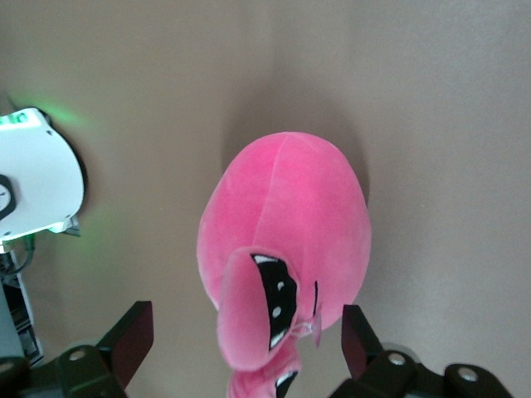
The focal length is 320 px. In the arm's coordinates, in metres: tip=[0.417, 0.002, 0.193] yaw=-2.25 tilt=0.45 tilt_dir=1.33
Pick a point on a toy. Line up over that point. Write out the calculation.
Toy: pixel (284, 249)
Going straight down, the gripper lands at: (251, 318)
Error right in the picture ≈ 0.002 m
Error up in the picture ≈ 0.021 m
Picture right, in the arm's axes = (cos(yaw), sin(yaw)) = (cos(-2.25), sin(-2.25)) = (-0.628, -0.778)
Picture up, in the arm's axes = (-sin(yaw), cos(yaw)) = (0.778, -0.628)
Move = error right × picture right + error up × picture up = 0.002 × (-0.628, -0.778) + 0.021 × (0.778, -0.628) = (0.015, -0.015) m
Target = tip + move = (0.417, 0.002) + (0.015, -0.015) = (0.432, -0.013) m
Length of the move = √(0.015² + (-0.015)²) = 0.021 m
Lined up already (within 0.02 m)? 0.021 ≥ 0.02, so no
